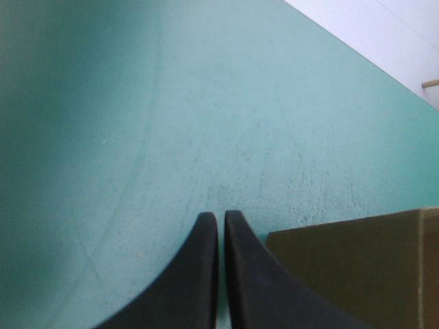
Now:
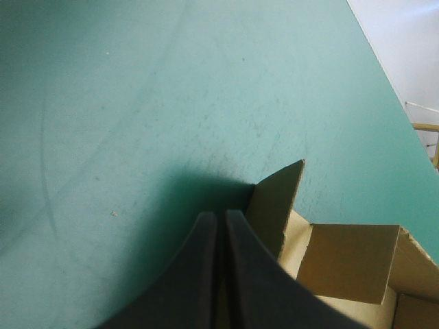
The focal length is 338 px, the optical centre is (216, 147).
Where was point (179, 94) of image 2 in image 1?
[168, 151]
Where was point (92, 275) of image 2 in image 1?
hidden
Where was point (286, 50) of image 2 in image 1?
[254, 81]
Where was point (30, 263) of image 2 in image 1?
[87, 304]
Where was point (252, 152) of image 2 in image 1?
[245, 175]
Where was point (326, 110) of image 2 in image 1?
[311, 116]
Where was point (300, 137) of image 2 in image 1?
[290, 148]
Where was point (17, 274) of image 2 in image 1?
[80, 314]
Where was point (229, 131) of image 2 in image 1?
[219, 165]
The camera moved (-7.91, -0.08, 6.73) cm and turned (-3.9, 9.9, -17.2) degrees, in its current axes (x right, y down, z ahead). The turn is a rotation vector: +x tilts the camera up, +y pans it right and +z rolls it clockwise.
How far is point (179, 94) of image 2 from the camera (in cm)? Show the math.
Same point in image 1: (168, 151)
Lens distortion: small
With the camera's turn undone = (168, 151) rotated by (3.9, -9.9, 17.2) degrees = (111, 104)
Disparity in x = 111 - 179 = -68 px
Pixels from centre = 111 - 216 = -105 px
Depth = (focal length * move right - pixels from centre * move ahead) / disparity = (338 * (-7.91) - (-105) * 6.73) / (-68) = (-2673.58 - (-706.65)) / (-68) = -1966.93 / (-68) = 28.9 cm
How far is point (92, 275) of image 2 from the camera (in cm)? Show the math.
Same point in image 1: hidden, so can't triangulate
Depth by eye ~ 23.4 cm
